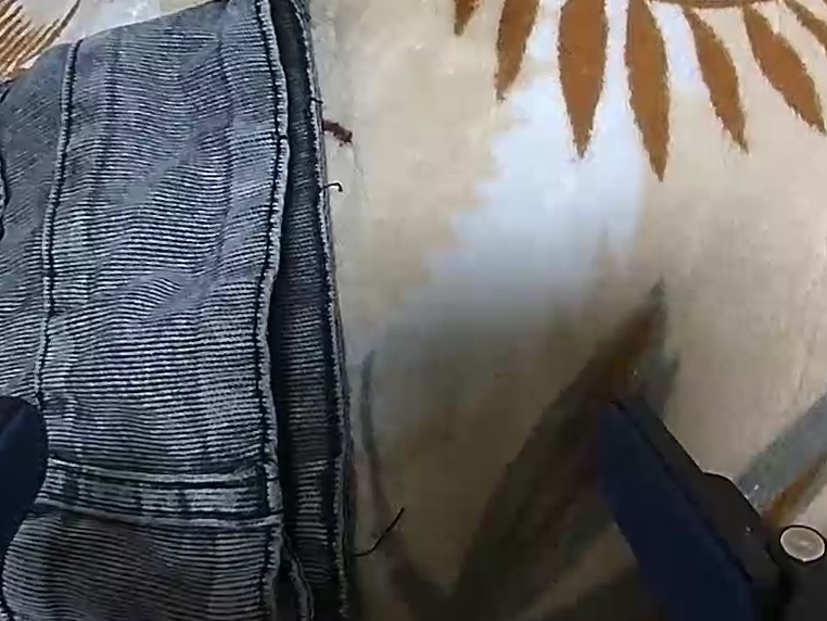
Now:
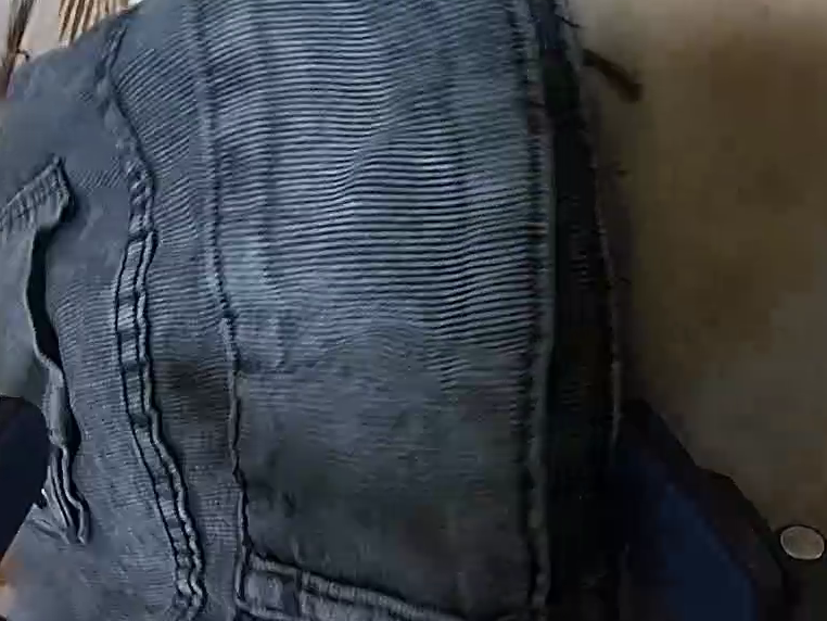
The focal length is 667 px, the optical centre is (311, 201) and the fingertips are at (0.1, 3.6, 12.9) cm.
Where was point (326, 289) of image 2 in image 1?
[125, 248]
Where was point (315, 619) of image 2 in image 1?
[89, 500]
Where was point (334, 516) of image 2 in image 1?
[113, 414]
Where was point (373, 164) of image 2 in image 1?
[170, 174]
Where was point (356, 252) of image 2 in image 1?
[150, 224]
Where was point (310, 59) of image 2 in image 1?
[140, 108]
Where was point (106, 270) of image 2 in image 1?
out of view
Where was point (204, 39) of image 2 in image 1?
[71, 87]
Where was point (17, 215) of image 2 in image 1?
out of view
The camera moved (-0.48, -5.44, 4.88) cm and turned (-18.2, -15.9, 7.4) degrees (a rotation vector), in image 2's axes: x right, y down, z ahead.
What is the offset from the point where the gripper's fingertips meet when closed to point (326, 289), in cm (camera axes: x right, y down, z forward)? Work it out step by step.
Same point in image 1: (125, 248)
Lens distortion: small
Corrected for the turn = (125, 248) rotated by (18.2, 15.9, -7.4) degrees = (307, 46)
Parallax in y = 46 - 289 = -243 px
Pixels from centre = 46 - 201 = -155 px
Depth = (focal length * move down - pixels from centre * move ahead) / parallax = (667 * (-5.44) - (-155) * 4.88) / (-243) = (-3628.48 - (-756.4)) / (-243) = -2872.08 / (-243) = 11.8 cm
Right of the camera = (x - centre x) * depth / focal length = (326 - 311) * 11.8 / 667 = 0.3 cm
Down from the camera = (y - centre y) * depth / focal length = (289 - 201) * 11.8 / 667 = 1.6 cm
Offset = (right, down, depth) - fingertips = (0.3, 1.6, 11.8) - (0.1, 3.6, 12.9) = (0.2, -2.0, -1.1) cm
Is that point where the fingertips would close? no
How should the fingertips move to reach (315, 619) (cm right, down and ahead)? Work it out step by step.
Same point in image 1: (89, 500)
Lens distortion: large, but it has little effect on this depth
Corrected for the turn = (89, 500) rotated by (18.2, 15.9, -7.4) degrees = (315, 274)
Parallax in y = 274 - 619 = -345 px
Pixels from centre = 274 - 201 = 73 px
Depth = (focal length * move down - pixels from centre * move ahead) / parallax = (667 * (-5.44) - 73 * 4.88) / (-345) = (-3628.48 - 356.24) / (-345) = -3984.72 / (-345) = 11.5 cm
Right of the camera: about 0.1 cm
Down from the camera: about 8.4 cm
Offset = (right, down, depth) - fingertips = (0.1, 8.4, 11.5) - (0.1, 3.6, 12.9) = (0.0, 4.8, -1.4) cm
Is that point where the fingertips would close? no
